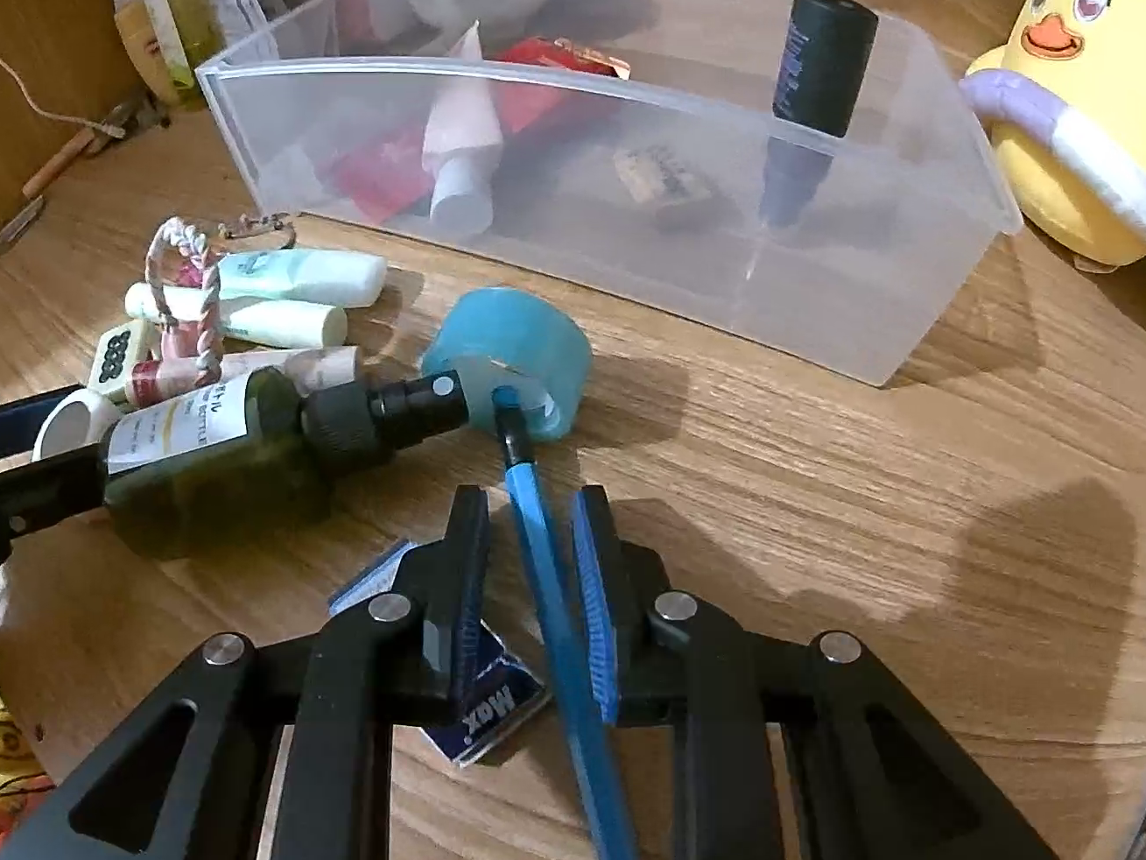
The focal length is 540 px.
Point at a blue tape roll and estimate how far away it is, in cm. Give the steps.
Pixel: (516, 341)
Opposite edges: (435, 335), (583, 390)
Span in pixels = √((583 - 435)² + (390 - 335)²) = 158 px
True span ≈ 3.7 cm
Distance from the camera = focal length × true span / span in pixels = 540 × 3.7 / 158 = 12.6 cm
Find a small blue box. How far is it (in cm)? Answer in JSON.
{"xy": [490, 718], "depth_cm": 9.7}
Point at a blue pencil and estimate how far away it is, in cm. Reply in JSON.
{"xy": [551, 578], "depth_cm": 11.1}
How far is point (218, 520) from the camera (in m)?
0.11
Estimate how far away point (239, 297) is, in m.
0.17
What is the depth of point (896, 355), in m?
0.13
